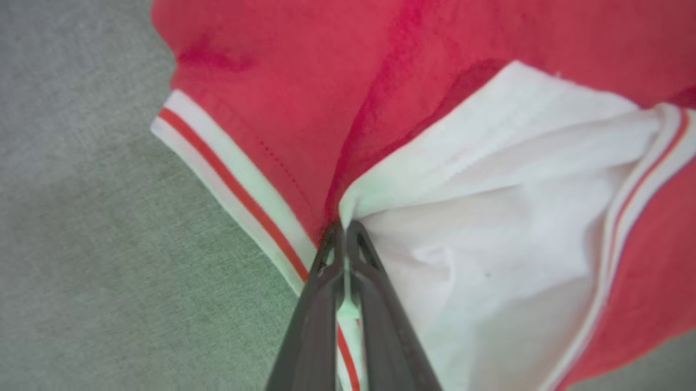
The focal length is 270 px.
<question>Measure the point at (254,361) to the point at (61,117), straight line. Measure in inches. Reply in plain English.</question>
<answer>The distance of the point at (254,361) from the point at (61,117) is about 6.0 in.</answer>
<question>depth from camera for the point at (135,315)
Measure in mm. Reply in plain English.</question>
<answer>The z-distance from the camera to the point at (135,315) is 130 mm.</answer>
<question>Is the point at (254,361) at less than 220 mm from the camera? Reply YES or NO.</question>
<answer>YES</answer>
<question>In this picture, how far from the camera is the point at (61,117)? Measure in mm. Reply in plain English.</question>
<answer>The point at (61,117) has a depth from the camera of 119 mm.</answer>
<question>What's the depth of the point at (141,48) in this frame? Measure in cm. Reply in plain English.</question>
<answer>From the lens, the point at (141,48) is about 11.6 cm away.</answer>
